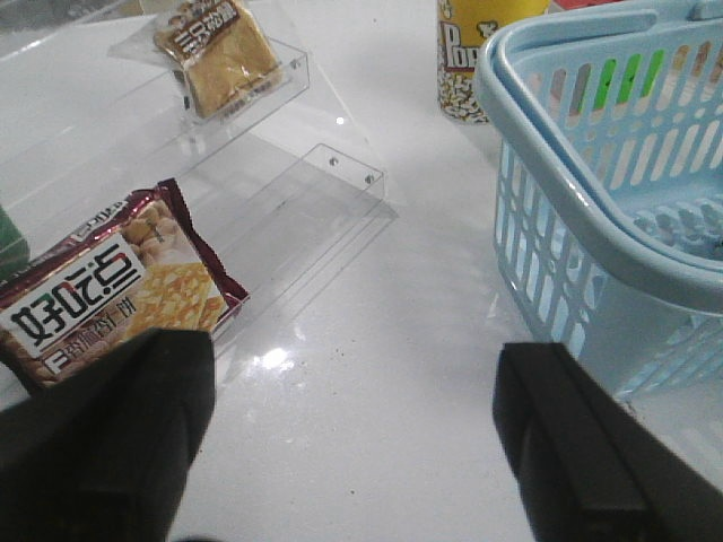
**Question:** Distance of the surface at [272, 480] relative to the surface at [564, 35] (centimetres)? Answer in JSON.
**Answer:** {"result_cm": 35.0}

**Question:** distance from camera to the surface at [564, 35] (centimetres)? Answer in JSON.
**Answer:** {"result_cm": 37.1}

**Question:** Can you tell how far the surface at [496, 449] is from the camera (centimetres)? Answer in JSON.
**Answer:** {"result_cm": 37.1}

